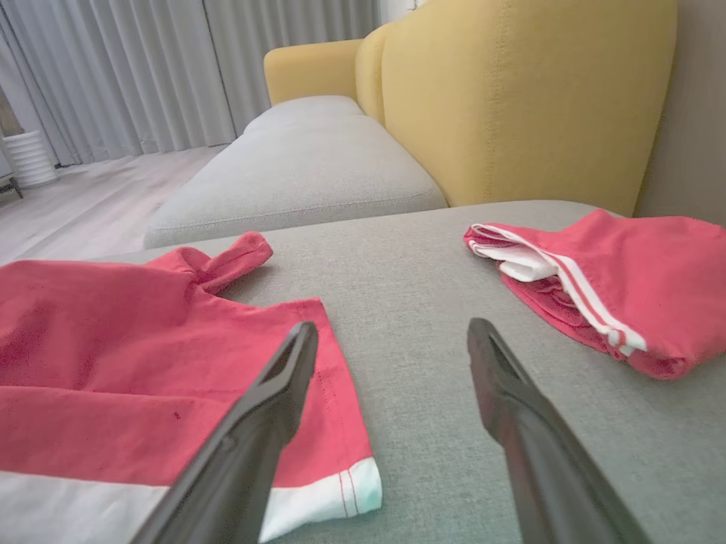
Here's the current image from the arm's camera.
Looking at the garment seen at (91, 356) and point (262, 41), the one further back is point (262, 41).
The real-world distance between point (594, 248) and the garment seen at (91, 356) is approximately 34.6 cm.
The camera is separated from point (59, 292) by 24.3 cm.
